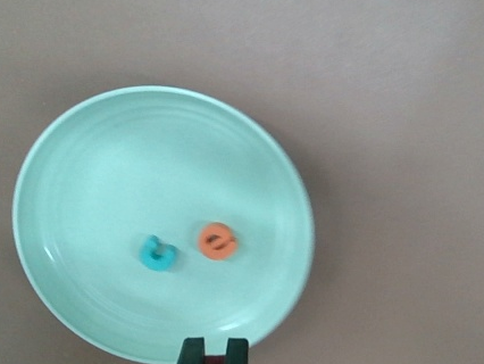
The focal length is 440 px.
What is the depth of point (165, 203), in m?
0.304
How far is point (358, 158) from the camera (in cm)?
29.3
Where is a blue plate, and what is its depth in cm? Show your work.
Position in the image: (141, 163)
Edge pixels: (19, 253), (305, 192)
Size in pixels = √((305 - 19)² + (253 - 192)²) = 292 px
Actual size ≈ 19.5 cm
Distance = focal length · actual size / size in pixels = 440 · 19.5 / 292 = 29.4 cm
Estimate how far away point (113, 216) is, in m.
0.309
